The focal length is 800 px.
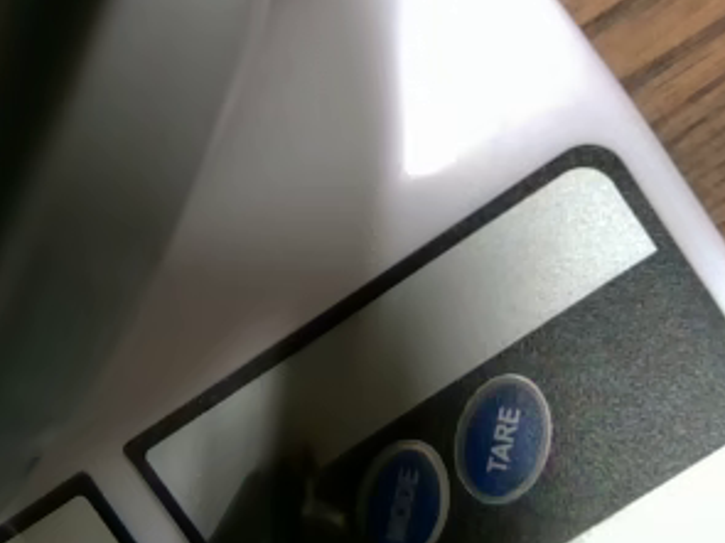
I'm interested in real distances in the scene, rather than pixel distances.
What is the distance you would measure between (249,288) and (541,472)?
4.1 centimetres

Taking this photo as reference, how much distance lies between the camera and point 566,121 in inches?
3.69

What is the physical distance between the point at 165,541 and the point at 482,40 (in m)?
0.07

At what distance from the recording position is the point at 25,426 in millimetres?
97

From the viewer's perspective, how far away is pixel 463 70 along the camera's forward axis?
9.4 centimetres

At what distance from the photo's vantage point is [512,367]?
0.10 metres

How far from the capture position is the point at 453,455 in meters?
0.10

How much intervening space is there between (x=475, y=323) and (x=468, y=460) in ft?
0.05

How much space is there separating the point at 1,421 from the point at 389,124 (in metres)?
0.06

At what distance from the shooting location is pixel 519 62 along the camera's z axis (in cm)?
9.4

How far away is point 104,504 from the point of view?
98mm

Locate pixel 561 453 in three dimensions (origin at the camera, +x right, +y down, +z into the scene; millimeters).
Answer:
(23, 21, 97)

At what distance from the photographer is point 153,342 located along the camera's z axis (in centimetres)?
9.7

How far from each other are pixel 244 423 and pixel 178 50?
0.04 metres

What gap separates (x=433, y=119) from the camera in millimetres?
95

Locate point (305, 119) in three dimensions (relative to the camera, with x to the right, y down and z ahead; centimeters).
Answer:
(-0.7, -1.8, 9.5)

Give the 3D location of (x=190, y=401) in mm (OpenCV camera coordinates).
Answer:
(-21, 16, 97)

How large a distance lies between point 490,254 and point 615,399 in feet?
0.07
